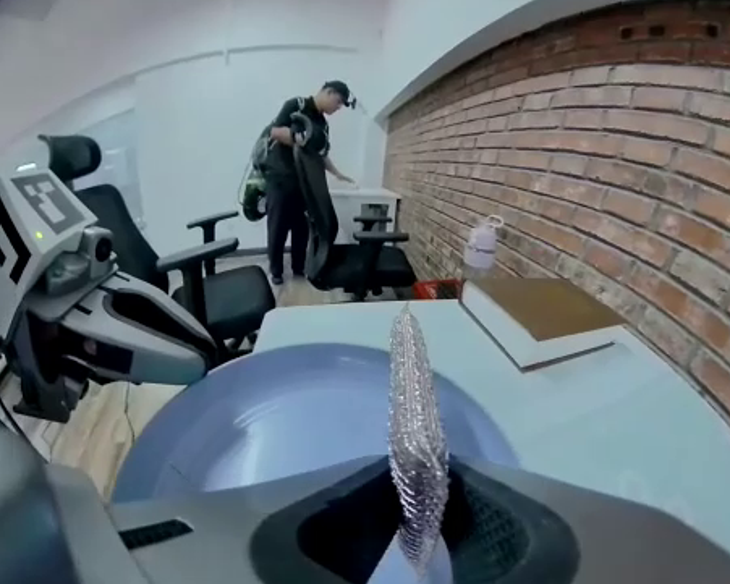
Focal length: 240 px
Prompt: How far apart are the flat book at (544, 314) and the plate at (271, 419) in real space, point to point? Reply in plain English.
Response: A straight line from the flat book at (544, 314) to the plate at (271, 419) would be 0.313 meters long.

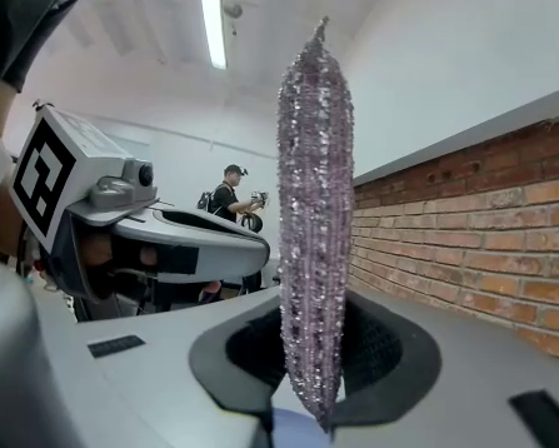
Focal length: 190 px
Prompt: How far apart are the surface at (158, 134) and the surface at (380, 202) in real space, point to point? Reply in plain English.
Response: A straight line from the surface at (158, 134) to the surface at (380, 202) would be 3.442 meters long.

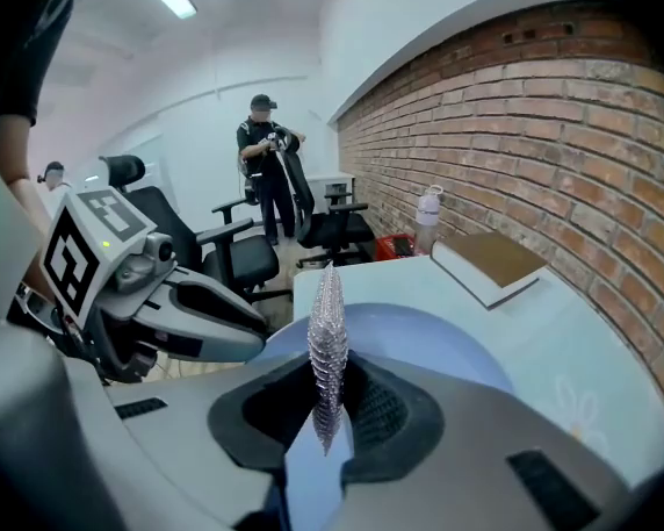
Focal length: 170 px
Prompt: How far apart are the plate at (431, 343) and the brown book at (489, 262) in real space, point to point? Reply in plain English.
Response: A straight line from the plate at (431, 343) to the brown book at (489, 262) would be 0.195 meters long.

